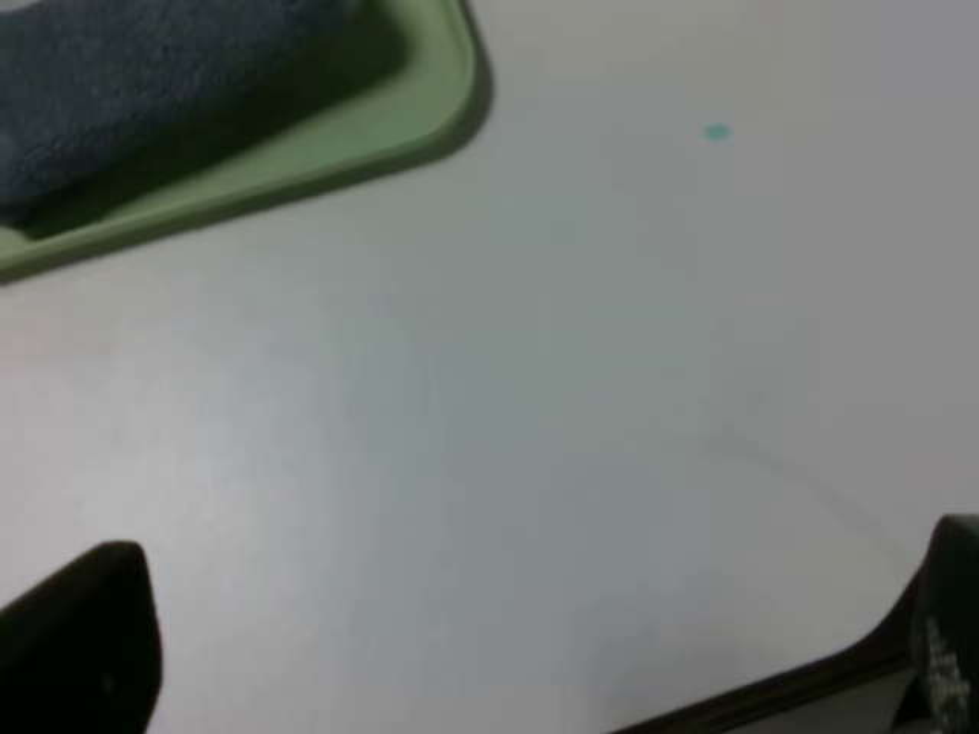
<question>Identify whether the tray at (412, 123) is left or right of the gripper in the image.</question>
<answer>The answer is left.</answer>
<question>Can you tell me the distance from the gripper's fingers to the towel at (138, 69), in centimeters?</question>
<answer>It's 26.9 cm.</answer>
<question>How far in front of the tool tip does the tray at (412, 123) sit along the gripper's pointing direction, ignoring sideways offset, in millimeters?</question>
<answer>About 264 mm.</answer>
